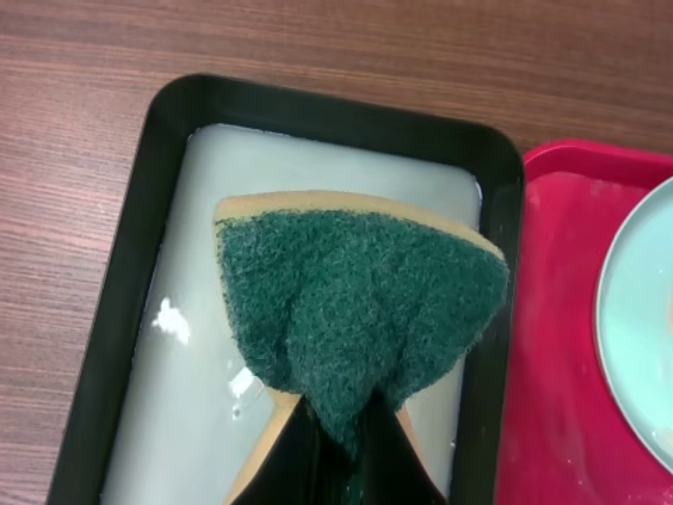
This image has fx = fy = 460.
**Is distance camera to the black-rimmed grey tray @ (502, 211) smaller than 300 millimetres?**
Yes

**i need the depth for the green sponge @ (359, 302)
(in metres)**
Roughly 0.086 metres

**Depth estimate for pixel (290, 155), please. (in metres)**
Roughly 0.260 metres

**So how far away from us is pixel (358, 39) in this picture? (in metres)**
Roughly 0.280 metres

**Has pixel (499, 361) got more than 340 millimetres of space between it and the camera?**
No

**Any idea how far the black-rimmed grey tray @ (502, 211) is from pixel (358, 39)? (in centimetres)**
Roughly 13.9 centimetres

